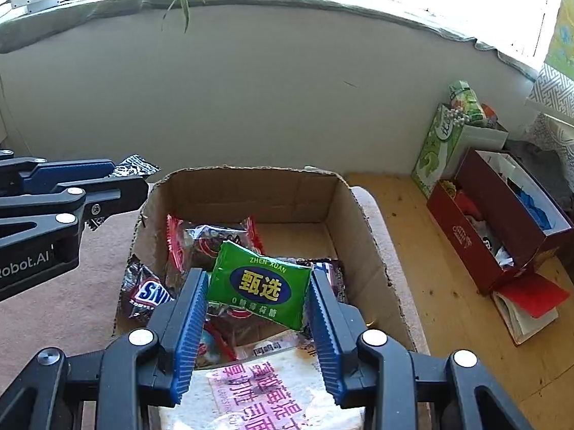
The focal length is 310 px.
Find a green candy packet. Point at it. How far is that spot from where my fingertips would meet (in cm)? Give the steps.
Where the fingertips would meet: pixel (256, 284), depth ≈ 12.9 cm
Green candy packet: pixel (259, 292), depth ≈ 11.1 cm
Ahead = object depth - fingertip depth = 11.1 - 12.9 = -1.8 cm
Right of the fingertips ≈ 0.1 cm
Down from the fingertips ≈ -0.2 cm
Total distance = √(ahead² + right² + down²) = √((-1.8)² + 0.1² + (-0.2)²) = 1.8 cm
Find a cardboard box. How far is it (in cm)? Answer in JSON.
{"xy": [352, 244], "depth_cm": 25.4}
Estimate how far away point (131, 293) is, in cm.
17.5
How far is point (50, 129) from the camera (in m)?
0.676
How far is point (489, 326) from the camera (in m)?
0.470
